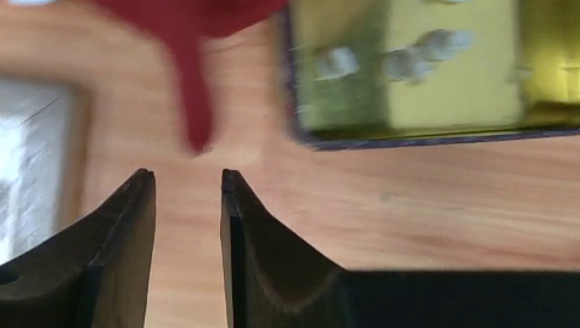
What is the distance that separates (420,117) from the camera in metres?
0.312

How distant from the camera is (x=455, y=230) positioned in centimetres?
32.4

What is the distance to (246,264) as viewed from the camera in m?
0.087

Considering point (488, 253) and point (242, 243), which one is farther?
point (488, 253)

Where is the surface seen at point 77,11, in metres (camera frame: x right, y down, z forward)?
(-0.119, -0.085, 0.273)

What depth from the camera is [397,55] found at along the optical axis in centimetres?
29.9

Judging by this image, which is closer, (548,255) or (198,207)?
(198,207)

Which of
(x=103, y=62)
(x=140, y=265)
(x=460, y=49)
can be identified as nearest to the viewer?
(x=140, y=265)

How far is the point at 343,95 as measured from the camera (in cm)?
30.2

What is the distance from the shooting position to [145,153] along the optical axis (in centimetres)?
28.8

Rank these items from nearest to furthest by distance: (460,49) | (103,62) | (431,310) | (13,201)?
(431,310) → (13,201) → (103,62) → (460,49)

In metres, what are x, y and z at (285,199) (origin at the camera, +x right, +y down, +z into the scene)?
(-0.004, 0.020, 0.304)

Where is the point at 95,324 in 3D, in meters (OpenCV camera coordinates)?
(-0.027, 0.022, 0.071)

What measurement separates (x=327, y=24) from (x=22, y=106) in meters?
0.172

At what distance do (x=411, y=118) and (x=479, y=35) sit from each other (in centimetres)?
6.2

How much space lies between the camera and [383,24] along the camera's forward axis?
302mm

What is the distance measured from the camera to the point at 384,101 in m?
0.307

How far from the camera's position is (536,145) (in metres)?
0.329

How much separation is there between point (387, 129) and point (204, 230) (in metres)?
0.118

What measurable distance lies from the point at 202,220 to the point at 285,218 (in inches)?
1.85

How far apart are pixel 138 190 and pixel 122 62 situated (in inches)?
7.22

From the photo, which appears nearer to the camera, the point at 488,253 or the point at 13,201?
the point at 13,201

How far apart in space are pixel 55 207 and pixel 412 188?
0.653 feet
